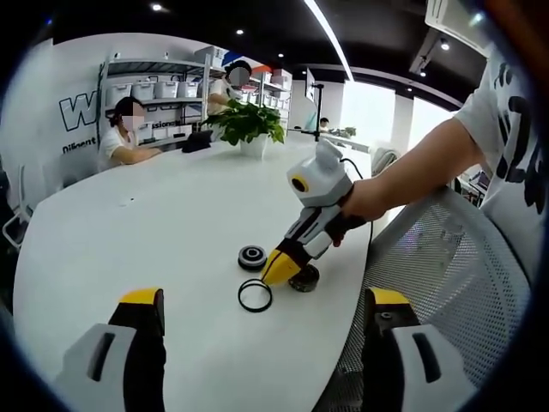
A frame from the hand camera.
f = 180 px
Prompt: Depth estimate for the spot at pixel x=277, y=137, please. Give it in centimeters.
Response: Roughly 78.6cm from the viewpoint.

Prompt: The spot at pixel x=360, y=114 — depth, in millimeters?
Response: Looks like 4234mm.

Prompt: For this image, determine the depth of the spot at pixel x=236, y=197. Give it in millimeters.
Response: Depth: 473mm.

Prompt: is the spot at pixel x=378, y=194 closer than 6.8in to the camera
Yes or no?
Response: No.

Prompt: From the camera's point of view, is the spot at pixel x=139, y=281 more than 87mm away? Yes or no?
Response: Yes.

